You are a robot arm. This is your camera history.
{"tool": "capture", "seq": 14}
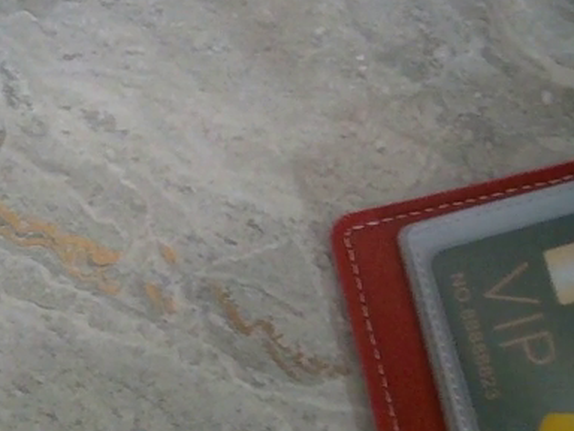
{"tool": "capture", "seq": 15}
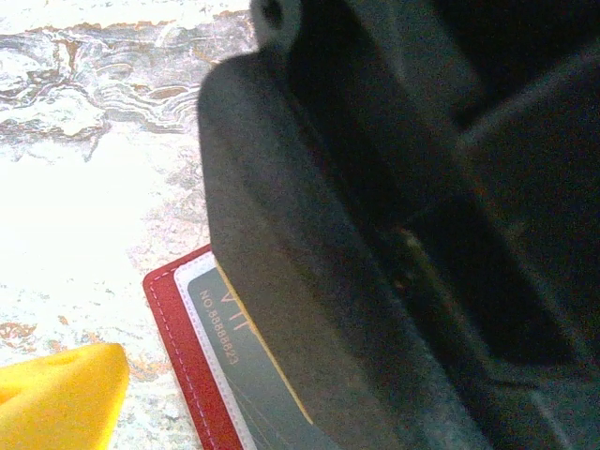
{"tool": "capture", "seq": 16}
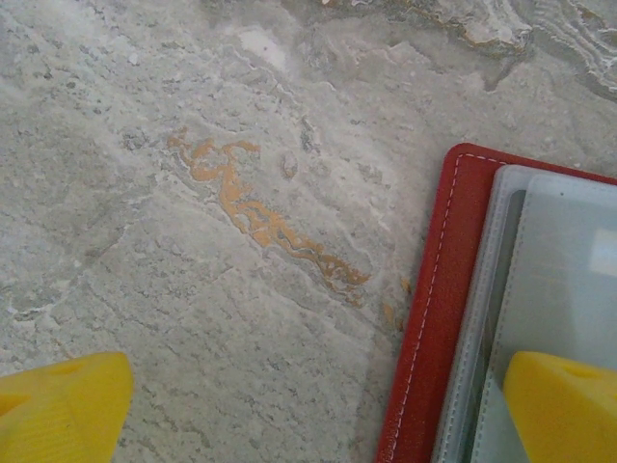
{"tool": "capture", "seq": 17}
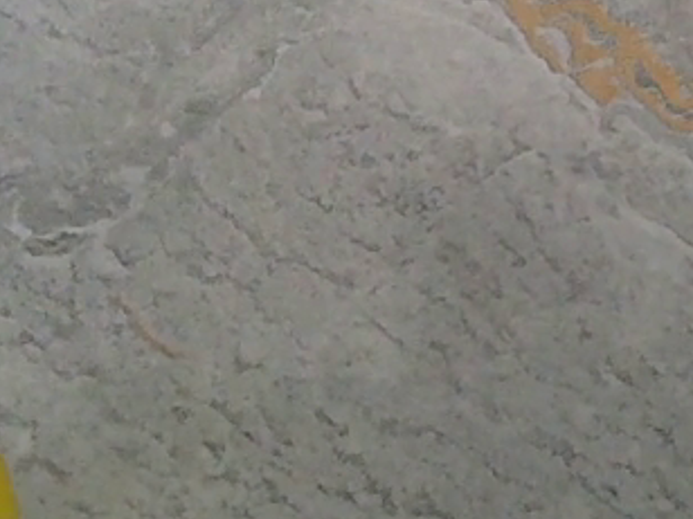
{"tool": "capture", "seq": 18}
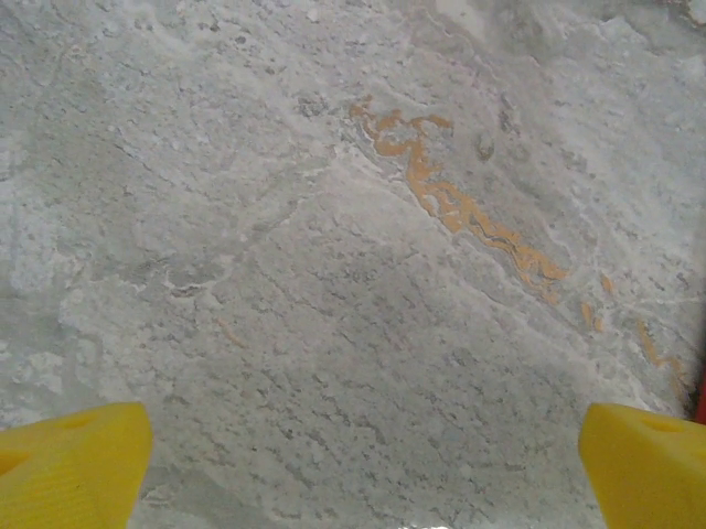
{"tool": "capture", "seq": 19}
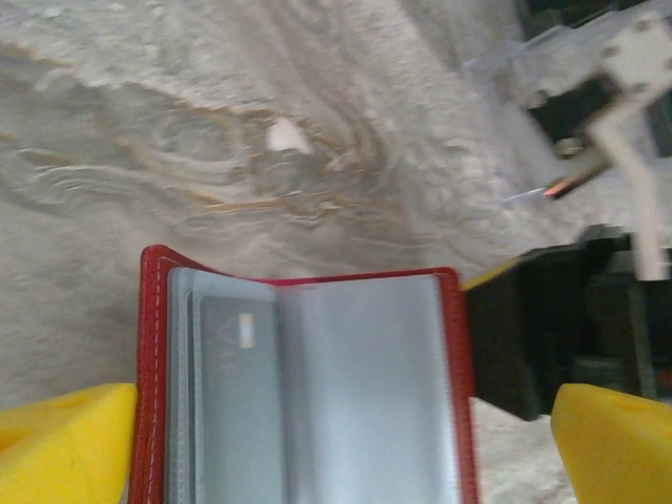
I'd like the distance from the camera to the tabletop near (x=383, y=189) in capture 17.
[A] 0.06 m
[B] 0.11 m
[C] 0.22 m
[B] 0.11 m
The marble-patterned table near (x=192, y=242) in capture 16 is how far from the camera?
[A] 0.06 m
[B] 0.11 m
[B] 0.11 m
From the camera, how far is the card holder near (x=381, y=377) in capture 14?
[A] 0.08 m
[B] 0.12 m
[B] 0.12 m
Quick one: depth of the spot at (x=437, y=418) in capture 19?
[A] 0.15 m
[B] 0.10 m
[A] 0.15 m
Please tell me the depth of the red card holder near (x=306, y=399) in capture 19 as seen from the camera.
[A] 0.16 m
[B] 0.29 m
[A] 0.16 m
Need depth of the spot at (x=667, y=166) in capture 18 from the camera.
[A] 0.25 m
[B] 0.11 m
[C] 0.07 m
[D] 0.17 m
[B] 0.11 m
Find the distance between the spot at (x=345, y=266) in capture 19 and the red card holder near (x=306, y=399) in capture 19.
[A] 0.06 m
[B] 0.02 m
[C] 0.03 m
[A] 0.06 m
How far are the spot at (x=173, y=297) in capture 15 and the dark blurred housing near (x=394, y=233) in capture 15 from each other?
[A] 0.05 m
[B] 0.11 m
[B] 0.11 m
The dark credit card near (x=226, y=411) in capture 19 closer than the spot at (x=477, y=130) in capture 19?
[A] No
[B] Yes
[B] Yes
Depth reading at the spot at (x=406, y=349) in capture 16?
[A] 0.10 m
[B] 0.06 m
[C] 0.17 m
[A] 0.10 m
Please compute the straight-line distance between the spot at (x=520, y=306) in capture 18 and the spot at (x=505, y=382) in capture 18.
0.02 m.
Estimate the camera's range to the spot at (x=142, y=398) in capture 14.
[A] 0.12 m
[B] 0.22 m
[A] 0.12 m
